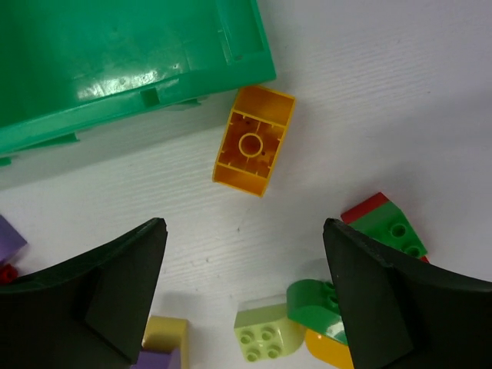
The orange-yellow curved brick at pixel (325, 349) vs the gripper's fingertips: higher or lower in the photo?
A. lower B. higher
A.
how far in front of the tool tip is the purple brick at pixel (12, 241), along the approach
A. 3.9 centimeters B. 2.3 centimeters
A.
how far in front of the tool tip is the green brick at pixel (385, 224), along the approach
1.2 centimeters
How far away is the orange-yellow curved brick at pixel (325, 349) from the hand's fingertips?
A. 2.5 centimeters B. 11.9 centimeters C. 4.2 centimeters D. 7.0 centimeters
B.
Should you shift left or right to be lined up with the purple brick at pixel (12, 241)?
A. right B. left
B.
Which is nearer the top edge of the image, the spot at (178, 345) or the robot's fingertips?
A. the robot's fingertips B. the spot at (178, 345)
A.
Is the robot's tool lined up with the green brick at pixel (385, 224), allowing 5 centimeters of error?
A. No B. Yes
A.
